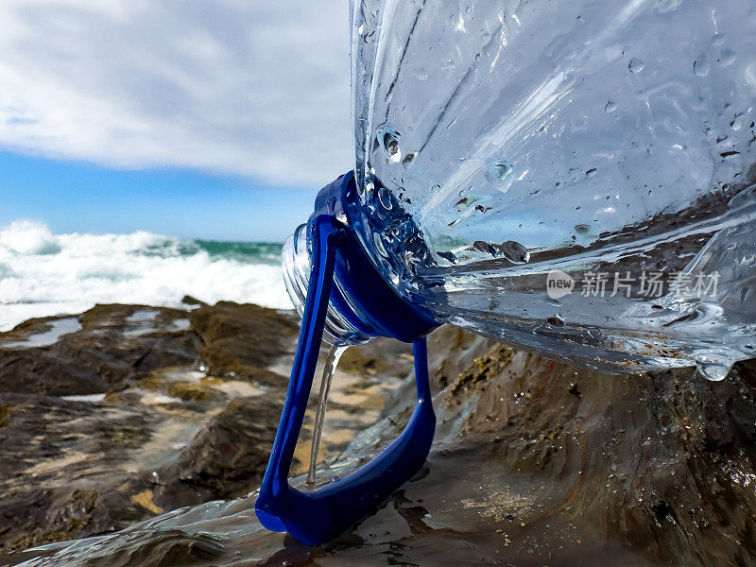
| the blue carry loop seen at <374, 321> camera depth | 0.251 meters |
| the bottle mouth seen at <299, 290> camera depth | 0.266 meters |
